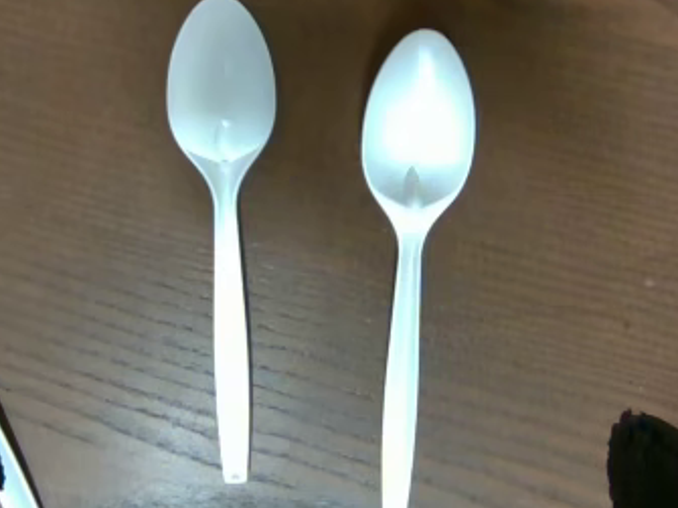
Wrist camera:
From the wrist camera, does the white spoon seen at [219, 67] show up left or right of the gripper? Answer in JSON.
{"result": "left"}
Along the gripper's pointing direction, would the white spoon seen at [219, 67] lie beyond a 30 centimetres advance? Answer in JSON.
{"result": false}
